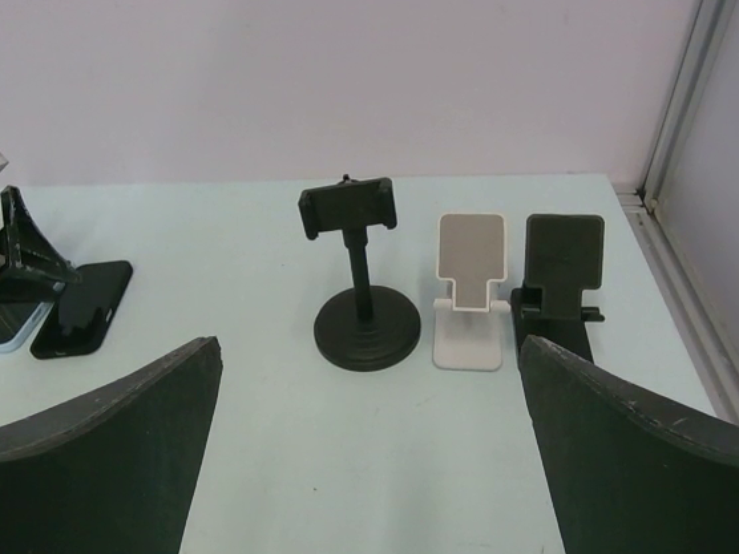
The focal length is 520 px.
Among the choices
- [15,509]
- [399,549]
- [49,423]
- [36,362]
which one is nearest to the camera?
[15,509]

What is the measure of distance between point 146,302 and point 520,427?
1.431ft

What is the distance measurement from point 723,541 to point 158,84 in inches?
31.10

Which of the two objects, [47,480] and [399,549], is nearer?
[47,480]

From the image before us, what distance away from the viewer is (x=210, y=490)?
0.428m

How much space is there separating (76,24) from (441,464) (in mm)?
694

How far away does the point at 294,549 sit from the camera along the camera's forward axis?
388 mm

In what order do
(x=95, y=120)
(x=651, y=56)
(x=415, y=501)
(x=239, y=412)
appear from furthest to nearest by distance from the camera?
(x=95, y=120), (x=651, y=56), (x=239, y=412), (x=415, y=501)

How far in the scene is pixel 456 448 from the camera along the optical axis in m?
0.440

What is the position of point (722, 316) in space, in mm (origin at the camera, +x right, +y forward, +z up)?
(388, 563, -44)

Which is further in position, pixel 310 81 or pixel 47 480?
pixel 310 81

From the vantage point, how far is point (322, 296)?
59.2cm

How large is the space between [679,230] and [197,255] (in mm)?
626

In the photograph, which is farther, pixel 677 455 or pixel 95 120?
pixel 95 120

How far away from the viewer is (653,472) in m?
0.078

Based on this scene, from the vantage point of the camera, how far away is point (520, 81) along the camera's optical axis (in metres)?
0.671

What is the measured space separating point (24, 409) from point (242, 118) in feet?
1.486

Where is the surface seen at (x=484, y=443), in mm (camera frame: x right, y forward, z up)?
(98, 441, -142)

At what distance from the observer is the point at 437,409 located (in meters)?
0.470

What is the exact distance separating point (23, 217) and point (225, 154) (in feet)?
0.967

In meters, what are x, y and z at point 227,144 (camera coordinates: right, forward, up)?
(-0.207, 0.766, 0.194)

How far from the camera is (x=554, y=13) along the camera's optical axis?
61.5 cm

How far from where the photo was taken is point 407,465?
0.432 metres
